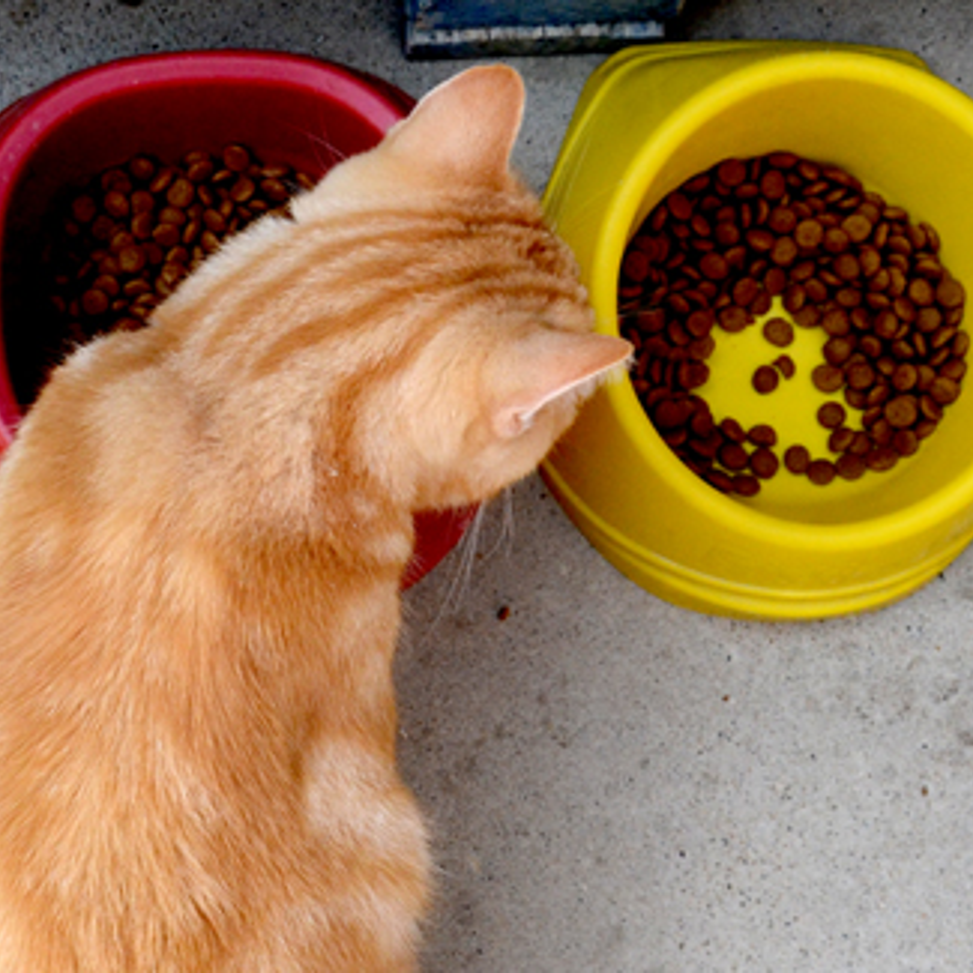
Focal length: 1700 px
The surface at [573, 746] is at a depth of 54.9cm.
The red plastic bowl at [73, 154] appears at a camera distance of 50.8cm.
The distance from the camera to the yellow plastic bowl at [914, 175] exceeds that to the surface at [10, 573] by 14.1cm.
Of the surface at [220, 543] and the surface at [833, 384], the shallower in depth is the surface at [220, 543].
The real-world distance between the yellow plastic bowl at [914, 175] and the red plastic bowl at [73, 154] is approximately 26.0cm.
